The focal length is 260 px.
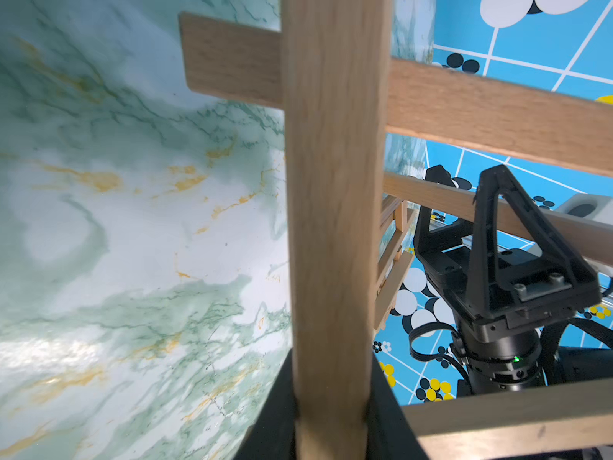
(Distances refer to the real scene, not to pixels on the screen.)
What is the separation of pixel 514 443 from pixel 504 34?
41.9 centimetres

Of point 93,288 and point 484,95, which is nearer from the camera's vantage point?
point 484,95

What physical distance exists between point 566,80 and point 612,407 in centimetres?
40.0

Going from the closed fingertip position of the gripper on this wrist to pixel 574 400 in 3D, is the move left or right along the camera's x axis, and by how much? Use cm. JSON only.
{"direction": "right", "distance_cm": 11.0}

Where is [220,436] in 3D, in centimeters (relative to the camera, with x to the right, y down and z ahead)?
(-7.7, 17.6, 25.3)

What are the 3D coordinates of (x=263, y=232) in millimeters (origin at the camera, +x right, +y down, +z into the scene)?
(-30, 1, 189)

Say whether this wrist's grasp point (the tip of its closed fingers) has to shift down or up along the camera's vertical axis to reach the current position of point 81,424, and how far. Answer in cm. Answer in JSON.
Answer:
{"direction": "down", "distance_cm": 3.9}

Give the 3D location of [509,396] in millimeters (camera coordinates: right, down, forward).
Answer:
(93, 71, 114)

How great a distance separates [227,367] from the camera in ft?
0.713

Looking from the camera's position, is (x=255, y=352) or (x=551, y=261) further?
(x=255, y=352)

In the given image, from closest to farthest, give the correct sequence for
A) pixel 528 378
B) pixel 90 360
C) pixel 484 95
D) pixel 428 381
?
pixel 484 95, pixel 90 360, pixel 528 378, pixel 428 381

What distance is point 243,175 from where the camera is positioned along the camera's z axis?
0.503 ft

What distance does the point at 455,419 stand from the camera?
0.366 feet

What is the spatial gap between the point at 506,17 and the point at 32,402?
503mm

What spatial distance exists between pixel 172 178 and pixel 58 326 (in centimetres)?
6.7

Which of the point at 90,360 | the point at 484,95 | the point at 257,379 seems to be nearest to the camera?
the point at 484,95

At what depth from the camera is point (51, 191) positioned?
9.0 cm

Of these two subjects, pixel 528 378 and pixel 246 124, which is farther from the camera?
pixel 528 378

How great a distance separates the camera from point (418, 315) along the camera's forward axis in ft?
2.790

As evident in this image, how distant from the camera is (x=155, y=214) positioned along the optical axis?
121mm

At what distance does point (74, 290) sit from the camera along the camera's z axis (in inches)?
4.23

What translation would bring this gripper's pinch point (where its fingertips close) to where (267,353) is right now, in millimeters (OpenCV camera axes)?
(-46, 69, 170)

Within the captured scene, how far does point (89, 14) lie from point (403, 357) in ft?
3.110

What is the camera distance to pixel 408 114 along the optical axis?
76 mm

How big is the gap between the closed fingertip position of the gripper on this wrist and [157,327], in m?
0.099

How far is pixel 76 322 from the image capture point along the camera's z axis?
11.3 centimetres
